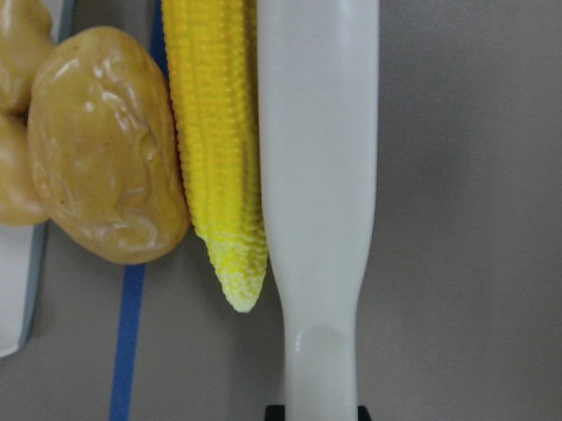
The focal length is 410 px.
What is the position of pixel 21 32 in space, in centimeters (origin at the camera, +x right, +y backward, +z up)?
(-10.5, -16.3, 7.2)

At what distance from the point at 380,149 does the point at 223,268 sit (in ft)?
0.298

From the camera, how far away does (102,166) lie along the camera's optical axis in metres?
0.147

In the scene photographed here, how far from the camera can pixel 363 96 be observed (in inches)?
4.84

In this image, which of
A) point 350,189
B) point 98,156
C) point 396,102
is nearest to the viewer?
point 350,189

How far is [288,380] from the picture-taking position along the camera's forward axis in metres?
0.135

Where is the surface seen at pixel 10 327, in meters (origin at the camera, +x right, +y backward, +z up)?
(-0.133, -0.198, -0.058)

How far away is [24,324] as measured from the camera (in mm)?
200

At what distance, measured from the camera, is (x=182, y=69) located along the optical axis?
149mm

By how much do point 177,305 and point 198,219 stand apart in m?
0.059

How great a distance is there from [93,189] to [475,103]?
168mm

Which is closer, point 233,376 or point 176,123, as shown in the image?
point 176,123

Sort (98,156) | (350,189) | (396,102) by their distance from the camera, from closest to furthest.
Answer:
(350,189)
(98,156)
(396,102)

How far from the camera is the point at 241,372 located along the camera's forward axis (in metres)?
0.199

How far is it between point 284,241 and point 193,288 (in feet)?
0.279

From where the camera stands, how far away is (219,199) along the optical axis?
0.156 meters

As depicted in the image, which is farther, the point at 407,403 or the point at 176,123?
the point at 407,403

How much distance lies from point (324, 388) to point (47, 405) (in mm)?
155

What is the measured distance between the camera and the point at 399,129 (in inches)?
7.45

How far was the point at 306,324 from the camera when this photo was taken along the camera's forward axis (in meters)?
0.131

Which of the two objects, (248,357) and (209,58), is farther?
(248,357)

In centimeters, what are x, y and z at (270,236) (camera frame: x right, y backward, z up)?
(-0.4, -13.3, -0.9)

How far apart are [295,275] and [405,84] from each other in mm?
111
